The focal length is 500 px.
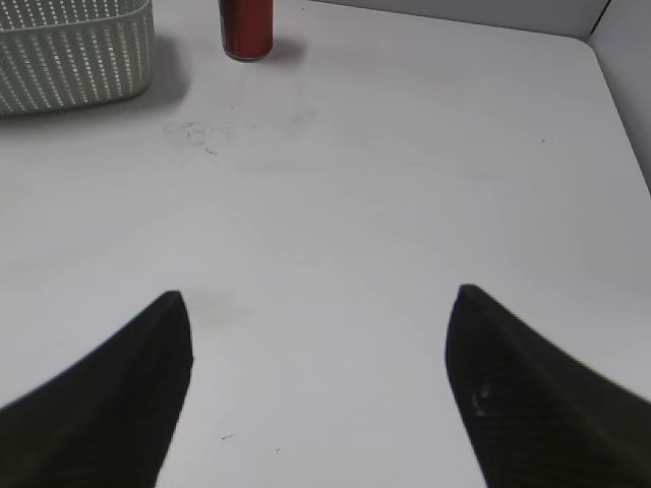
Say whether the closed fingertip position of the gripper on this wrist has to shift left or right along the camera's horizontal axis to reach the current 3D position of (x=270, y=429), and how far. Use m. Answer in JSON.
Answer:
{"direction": "left", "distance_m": 0.033}

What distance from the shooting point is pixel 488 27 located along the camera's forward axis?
615mm

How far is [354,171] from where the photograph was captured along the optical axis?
442 mm

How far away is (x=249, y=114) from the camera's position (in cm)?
48.3

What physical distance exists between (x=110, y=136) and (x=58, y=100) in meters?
0.056

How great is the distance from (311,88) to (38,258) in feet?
0.968

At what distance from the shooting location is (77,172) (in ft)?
1.382

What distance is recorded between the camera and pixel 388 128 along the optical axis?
1.583 feet

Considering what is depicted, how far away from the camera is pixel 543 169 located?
18.05 inches

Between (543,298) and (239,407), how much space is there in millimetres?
229

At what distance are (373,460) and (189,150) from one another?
296mm

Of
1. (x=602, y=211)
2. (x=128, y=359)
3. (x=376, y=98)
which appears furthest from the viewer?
(x=376, y=98)

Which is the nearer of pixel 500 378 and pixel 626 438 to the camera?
pixel 626 438

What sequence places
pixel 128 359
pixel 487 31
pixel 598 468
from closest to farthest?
1. pixel 598 468
2. pixel 128 359
3. pixel 487 31

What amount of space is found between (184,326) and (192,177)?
1.077 ft

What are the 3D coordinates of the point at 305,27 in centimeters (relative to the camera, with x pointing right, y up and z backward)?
(-2.6, 23.2, -58.8)

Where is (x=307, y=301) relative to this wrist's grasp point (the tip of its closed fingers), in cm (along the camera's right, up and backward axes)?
(-1.3, -2.9, -23.4)

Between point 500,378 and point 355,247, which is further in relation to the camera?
point 355,247

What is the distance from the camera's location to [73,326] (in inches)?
13.08

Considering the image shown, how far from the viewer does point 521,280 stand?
378mm

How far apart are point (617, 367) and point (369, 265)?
7.06 inches

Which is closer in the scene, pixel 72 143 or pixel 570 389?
pixel 570 389

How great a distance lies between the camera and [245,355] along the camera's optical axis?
0.326 m

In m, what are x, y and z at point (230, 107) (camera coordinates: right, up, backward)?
(-0.095, 0.115, -0.487)

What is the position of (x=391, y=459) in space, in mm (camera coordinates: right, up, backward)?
(37, -135, -291)

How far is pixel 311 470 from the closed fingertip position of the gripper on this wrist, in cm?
19.9

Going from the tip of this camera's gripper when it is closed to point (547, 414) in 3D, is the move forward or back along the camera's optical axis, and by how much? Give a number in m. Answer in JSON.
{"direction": "back", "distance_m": 0.045}
